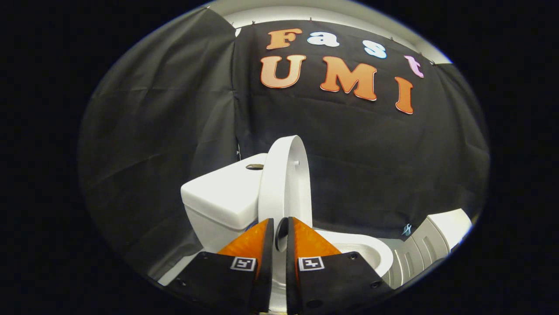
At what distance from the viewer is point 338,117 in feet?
2.871

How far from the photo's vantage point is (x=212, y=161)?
931 mm

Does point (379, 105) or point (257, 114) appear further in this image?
point (257, 114)

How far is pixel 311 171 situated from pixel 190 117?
95.4 centimetres

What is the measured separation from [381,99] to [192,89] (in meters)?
1.283

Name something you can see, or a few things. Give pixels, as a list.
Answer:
- tank (222, 197)
- toilet lid (284, 183)

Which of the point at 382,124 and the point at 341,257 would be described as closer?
the point at 341,257

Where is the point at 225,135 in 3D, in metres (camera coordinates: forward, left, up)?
(1.009, 0.448, 0.218)

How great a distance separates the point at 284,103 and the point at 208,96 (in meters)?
0.567

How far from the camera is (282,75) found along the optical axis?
2.955 feet

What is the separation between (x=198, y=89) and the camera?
0.681m

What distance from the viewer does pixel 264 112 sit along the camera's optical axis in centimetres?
103.6

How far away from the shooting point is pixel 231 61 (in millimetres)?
831

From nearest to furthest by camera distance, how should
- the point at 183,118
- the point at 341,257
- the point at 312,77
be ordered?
the point at 341,257
the point at 183,118
the point at 312,77

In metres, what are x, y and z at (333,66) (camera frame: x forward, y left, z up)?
(0.767, -0.372, 0.802)

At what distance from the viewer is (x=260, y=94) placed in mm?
1010

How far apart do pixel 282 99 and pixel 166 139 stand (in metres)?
0.853

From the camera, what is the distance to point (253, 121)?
109.7cm
